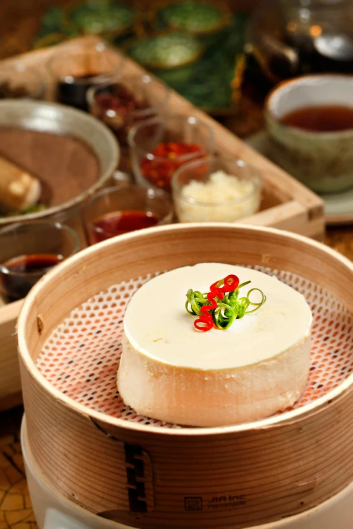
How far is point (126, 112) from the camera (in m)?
1.222
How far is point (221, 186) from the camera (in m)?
1.094
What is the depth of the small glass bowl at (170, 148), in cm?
116.2
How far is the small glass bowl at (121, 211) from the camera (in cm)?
109.0
